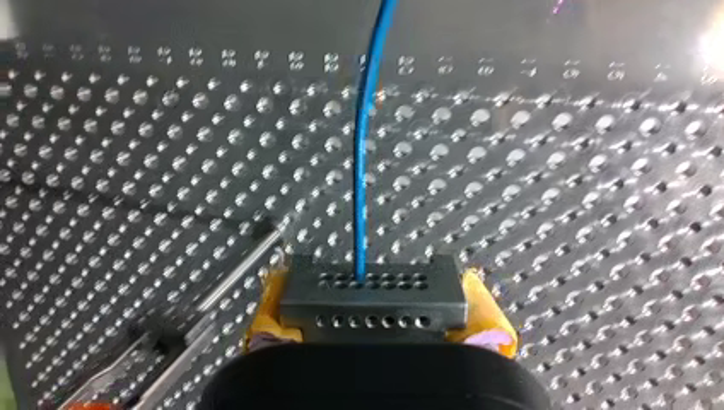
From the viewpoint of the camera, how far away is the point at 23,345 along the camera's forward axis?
428 mm

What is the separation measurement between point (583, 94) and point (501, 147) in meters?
0.046

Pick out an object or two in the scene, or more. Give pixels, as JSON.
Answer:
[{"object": "thin blue cable", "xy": [362, 154]}]

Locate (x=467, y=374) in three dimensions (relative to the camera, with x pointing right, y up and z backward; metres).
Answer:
(0.015, -0.023, -0.076)

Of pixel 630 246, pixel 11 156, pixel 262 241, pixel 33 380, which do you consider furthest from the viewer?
pixel 33 380

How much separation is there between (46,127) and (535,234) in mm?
312

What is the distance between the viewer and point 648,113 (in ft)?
0.810

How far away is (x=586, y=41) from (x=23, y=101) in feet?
1.103

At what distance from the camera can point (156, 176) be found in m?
0.329

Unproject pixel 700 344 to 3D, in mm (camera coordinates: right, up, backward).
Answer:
(187, -69, -286)

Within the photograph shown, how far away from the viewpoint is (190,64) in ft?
0.963

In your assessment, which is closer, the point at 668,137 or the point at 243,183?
the point at 668,137

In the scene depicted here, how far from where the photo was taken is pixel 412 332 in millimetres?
114

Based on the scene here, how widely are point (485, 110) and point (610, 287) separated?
0.121m

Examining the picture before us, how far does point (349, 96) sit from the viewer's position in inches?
10.98

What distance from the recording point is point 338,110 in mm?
283

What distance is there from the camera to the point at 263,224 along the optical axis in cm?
32.4

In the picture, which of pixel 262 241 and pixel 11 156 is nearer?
pixel 262 241
